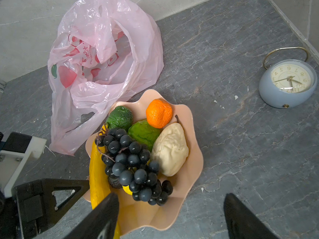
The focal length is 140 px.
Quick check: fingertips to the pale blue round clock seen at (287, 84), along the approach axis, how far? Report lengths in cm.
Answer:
19.6 cm.
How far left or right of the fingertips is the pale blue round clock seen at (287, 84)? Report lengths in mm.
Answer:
Right by 220 mm.
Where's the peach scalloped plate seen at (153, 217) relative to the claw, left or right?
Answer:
Left.
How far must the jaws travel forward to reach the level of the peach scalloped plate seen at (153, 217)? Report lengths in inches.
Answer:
3.0 in.
